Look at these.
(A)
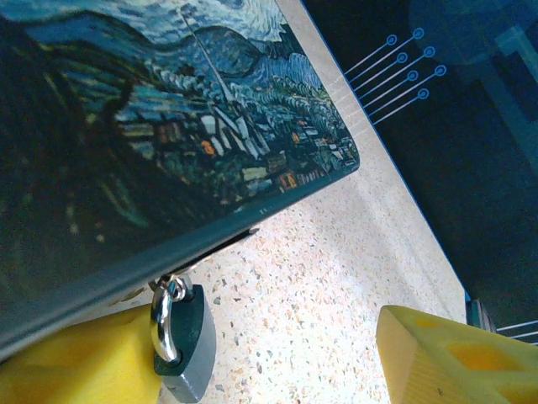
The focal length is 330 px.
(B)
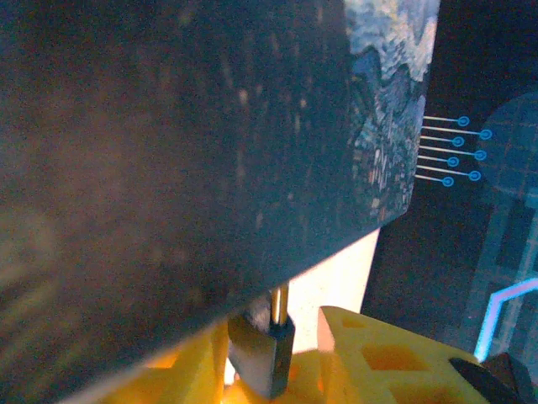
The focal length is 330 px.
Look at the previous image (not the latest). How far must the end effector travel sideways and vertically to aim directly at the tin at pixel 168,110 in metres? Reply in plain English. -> Move 0.018 m to the left and 0.062 m up.
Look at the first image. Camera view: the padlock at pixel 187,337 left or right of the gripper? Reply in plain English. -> Left for the padlock at pixel 187,337.
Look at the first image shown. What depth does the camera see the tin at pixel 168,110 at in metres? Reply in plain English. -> Its depth is about 0.055 m.
